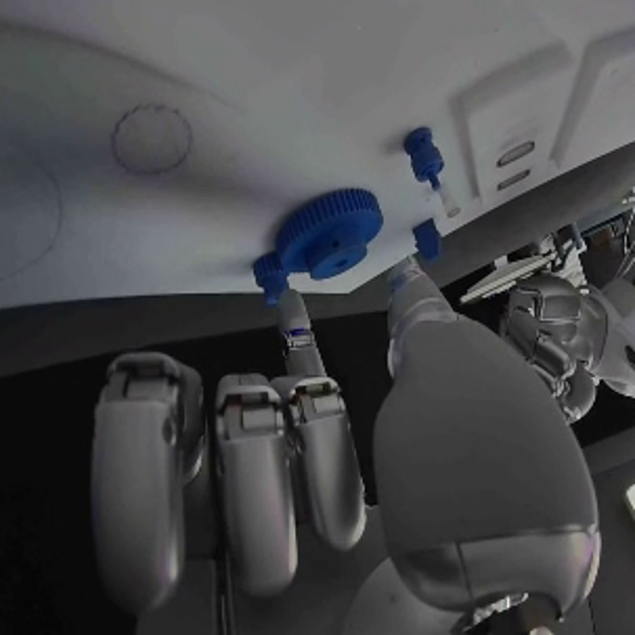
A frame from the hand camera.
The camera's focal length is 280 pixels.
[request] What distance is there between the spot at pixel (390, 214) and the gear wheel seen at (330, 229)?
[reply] Just about 2.2 inches.
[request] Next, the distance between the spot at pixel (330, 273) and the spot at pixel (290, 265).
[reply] My estimate is 1.0 inches.
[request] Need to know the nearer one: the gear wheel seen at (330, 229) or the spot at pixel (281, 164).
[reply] It's the spot at pixel (281, 164).
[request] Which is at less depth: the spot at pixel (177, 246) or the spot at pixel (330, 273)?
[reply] The spot at pixel (177, 246) is closest.
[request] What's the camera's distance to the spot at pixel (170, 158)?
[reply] It's about 3.1 inches away.
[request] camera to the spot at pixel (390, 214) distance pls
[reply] 6.9 inches or so.
